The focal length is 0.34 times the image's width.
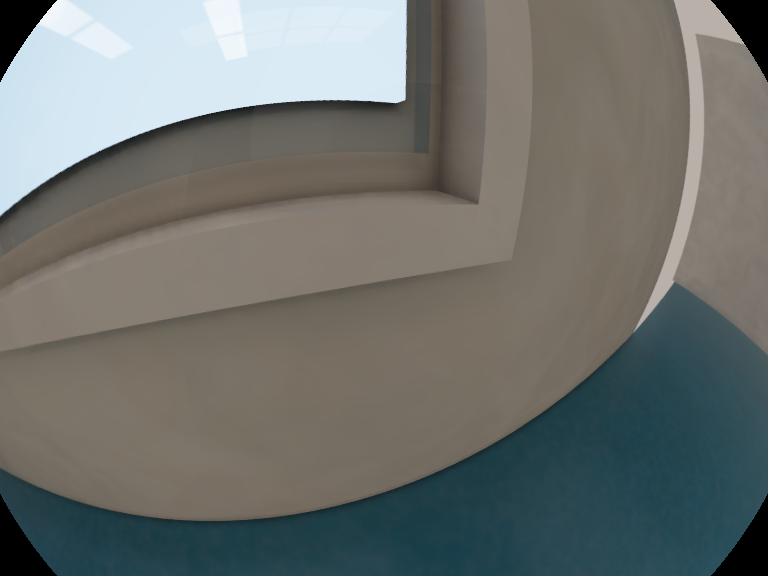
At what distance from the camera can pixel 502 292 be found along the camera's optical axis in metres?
0.39

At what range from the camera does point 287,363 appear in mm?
303

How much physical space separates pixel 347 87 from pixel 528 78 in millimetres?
167

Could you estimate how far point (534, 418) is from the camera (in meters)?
0.93

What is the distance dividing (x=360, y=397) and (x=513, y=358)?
35.2cm

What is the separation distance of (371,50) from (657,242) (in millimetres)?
1486

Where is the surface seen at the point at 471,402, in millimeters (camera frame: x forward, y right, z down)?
(546, 203, 265)

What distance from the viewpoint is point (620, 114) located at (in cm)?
31.3

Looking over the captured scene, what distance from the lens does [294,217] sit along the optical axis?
16.2 cm

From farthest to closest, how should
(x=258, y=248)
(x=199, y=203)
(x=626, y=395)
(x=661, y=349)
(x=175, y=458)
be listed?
(x=661, y=349)
(x=626, y=395)
(x=175, y=458)
(x=199, y=203)
(x=258, y=248)

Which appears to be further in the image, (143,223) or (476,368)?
(476,368)

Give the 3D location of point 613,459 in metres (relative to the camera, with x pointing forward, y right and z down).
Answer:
(0.646, 0.994, 0.743)

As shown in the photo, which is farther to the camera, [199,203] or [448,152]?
[448,152]

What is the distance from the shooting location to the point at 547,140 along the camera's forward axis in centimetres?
28.4

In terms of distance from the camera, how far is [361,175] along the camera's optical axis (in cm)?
23.1

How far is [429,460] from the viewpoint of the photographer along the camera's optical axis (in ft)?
2.17

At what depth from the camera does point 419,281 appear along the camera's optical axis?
317mm

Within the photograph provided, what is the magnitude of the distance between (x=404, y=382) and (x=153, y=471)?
1.964ft

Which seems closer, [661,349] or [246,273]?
[246,273]

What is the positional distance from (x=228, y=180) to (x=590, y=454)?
4.560 feet

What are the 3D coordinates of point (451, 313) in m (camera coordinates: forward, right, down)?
(0.366, 0.097, 0.036)

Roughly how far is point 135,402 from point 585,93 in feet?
2.85

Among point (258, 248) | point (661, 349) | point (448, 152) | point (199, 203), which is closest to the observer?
point (258, 248)
